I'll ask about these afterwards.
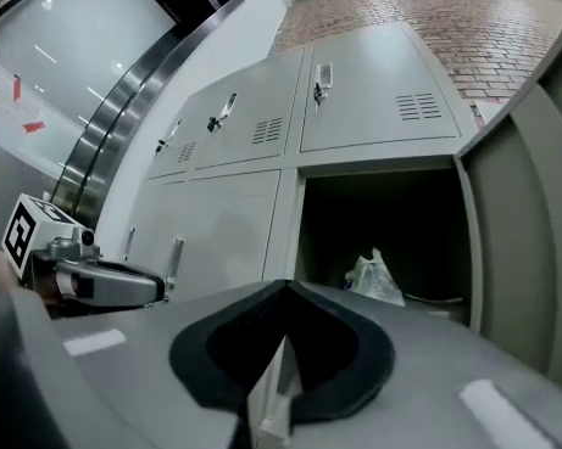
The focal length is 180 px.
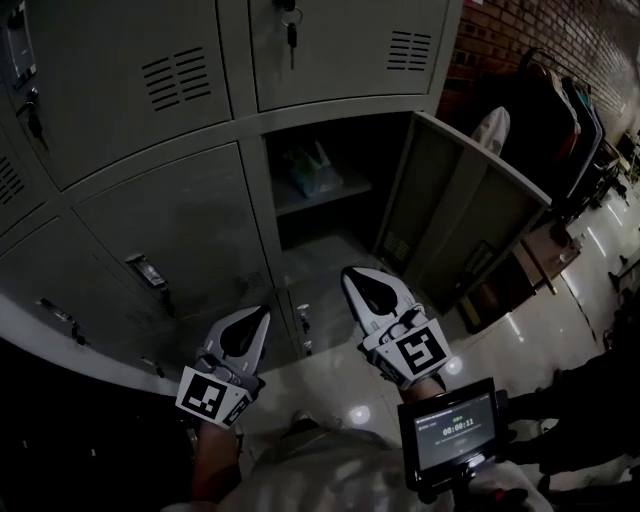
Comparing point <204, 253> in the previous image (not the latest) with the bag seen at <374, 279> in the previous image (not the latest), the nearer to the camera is the bag seen at <374, 279> in the previous image (not the latest).
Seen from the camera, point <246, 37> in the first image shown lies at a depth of 98.8 centimetres.
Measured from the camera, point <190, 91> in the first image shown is 70.9 centimetres away.
